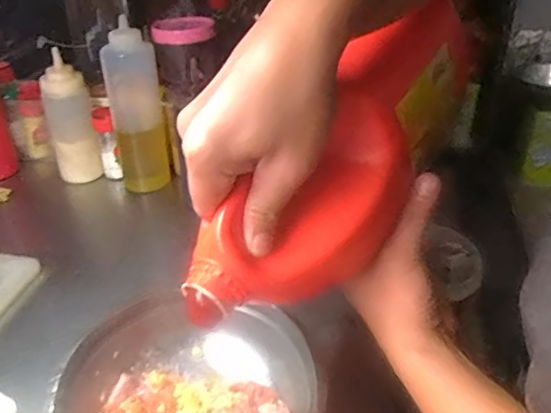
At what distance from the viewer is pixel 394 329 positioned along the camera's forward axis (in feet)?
1.207

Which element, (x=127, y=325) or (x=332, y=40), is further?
(x=127, y=325)

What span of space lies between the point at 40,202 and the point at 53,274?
20.3cm

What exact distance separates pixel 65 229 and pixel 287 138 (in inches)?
24.10

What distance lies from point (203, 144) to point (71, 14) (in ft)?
2.222

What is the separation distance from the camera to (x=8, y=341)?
0.505m

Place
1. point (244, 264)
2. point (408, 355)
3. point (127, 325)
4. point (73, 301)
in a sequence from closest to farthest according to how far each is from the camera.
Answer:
point (244, 264) < point (408, 355) < point (127, 325) < point (73, 301)

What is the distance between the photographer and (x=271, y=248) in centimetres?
33.3

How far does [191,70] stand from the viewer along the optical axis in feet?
2.087

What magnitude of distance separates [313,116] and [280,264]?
0.097 meters

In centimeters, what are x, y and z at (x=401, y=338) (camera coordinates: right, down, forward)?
(8.6, 9.0, 36.3)

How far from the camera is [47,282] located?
57.7 centimetres

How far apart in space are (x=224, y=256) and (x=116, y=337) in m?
0.182

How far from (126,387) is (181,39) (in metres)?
0.476

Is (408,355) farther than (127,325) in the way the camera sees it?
No

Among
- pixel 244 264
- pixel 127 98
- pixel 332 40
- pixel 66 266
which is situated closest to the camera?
pixel 332 40

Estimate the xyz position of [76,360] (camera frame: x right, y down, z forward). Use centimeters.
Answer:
(-15.9, 12.3, 40.8)

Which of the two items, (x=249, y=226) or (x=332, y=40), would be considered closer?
(x=332, y=40)

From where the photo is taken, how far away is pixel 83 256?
622 mm

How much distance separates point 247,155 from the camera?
29.0 cm

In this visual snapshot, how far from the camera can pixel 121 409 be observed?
1.361 feet

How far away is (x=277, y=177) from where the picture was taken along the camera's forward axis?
0.995ft

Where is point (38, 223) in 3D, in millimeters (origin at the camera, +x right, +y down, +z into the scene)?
(-356, 25, 764)
